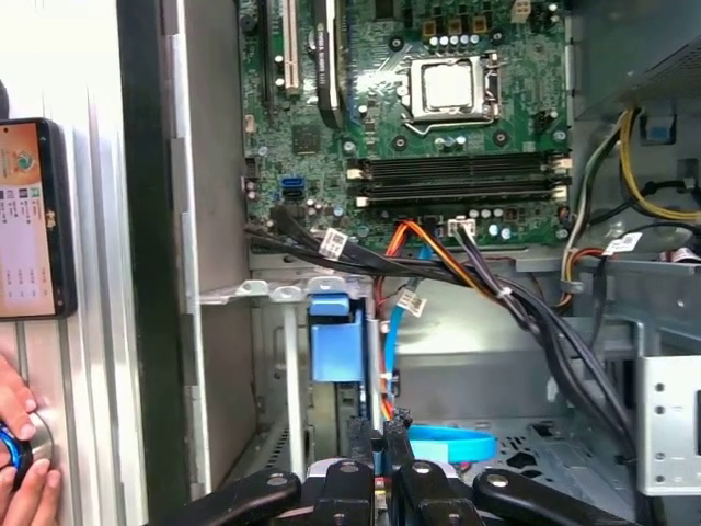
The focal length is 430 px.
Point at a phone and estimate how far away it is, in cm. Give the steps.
Location: (37, 271)
Edge pixels: (38, 118), (38, 318)
Span in the image = 318 - 118 = 200 px
Actual span ≈ 16.5 cm
Depth = focal length * actual span / span in the image = 430 * 16.5 / 200 = 35.5 cm
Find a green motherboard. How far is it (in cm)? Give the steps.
Location: (392, 110)
Edge pixels: (244, 124), (567, 124)
Span in the image = 567 - 244 = 323 px
Actual span ≈ 24.3 cm
Depth = focal length * actual span / span in the image = 430 * 24.3 / 323 = 32.3 cm
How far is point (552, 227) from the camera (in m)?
0.325
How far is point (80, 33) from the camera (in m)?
0.360
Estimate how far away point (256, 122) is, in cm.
33.5
